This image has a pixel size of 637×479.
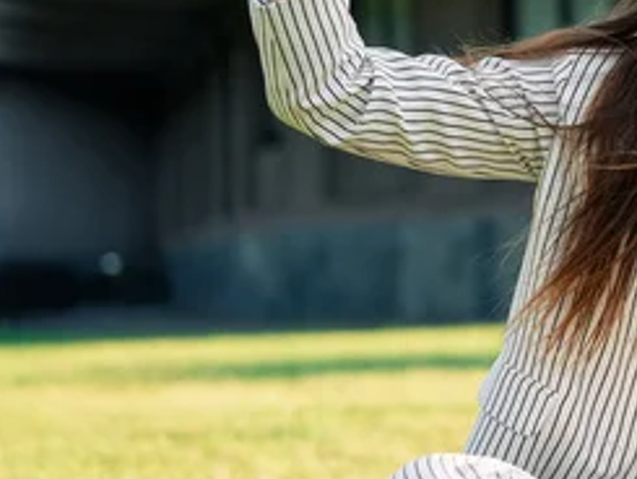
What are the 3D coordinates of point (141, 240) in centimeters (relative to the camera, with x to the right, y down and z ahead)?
(-301, 2, 3670)

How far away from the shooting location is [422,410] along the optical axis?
9833 mm

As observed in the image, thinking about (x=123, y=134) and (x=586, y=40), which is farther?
(x=123, y=134)

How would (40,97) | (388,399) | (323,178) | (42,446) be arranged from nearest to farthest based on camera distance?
(42,446) → (388,399) → (323,178) → (40,97)

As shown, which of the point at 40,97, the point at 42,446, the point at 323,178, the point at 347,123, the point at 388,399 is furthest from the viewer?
the point at 40,97

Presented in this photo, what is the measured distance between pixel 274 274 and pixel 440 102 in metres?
22.2

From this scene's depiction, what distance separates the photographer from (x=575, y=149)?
3778mm

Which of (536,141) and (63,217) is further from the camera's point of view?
(63,217)

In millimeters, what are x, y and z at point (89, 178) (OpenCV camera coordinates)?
(-3781, -1020, 35656)

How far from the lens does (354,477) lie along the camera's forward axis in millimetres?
7219

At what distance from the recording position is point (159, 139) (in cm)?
3673

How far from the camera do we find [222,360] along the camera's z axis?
620 inches

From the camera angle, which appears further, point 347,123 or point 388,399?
point 388,399

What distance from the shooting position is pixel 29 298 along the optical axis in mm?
34488

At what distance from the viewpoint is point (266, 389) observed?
39.9 feet

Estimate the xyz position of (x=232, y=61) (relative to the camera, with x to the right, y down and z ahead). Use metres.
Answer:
(-1.19, -2.47, 29.51)

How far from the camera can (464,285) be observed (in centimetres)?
2190

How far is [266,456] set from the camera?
26.4 ft

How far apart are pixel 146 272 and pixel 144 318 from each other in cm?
750

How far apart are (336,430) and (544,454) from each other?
536 centimetres

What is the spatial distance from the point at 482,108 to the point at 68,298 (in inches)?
1245

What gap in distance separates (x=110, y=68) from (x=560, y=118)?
102ft

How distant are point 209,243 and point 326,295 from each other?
18.4 feet
